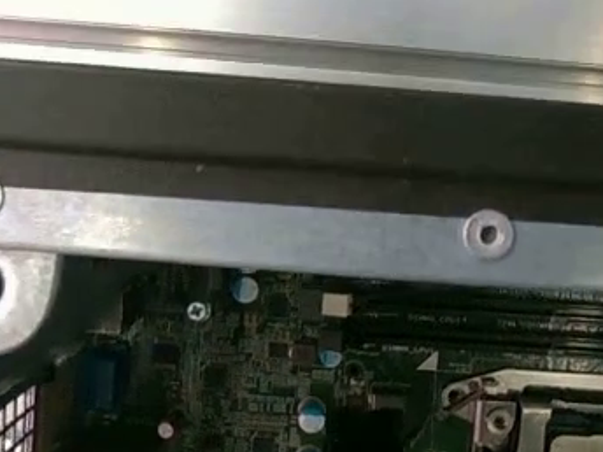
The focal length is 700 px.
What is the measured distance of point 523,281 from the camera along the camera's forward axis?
0.068 meters

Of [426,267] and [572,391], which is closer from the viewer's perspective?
[426,267]

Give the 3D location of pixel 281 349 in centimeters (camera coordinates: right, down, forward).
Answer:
(-0.6, 3.8, 21.9)

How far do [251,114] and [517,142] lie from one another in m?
0.026

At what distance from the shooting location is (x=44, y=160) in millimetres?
68

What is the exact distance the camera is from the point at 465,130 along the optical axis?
0.066 m

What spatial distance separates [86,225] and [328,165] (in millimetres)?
24

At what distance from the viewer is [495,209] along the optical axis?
0.222 feet

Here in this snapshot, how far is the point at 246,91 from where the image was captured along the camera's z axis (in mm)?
65

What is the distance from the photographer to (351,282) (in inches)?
8.05

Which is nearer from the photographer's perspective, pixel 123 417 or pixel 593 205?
pixel 593 205

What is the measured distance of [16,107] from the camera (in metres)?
0.066

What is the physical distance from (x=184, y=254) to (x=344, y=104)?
0.070 feet

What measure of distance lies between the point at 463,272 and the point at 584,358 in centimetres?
17.1

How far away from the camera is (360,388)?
0.721 ft

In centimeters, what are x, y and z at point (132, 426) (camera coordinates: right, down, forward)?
(-5.2, 6.1, 22.0)

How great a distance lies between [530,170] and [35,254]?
0.049 metres

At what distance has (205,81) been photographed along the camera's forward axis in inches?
2.58

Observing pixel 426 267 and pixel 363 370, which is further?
pixel 363 370

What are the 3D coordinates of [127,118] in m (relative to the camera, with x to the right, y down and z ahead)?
(-0.017, -0.010, 0.066)

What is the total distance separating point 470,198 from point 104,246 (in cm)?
3.6
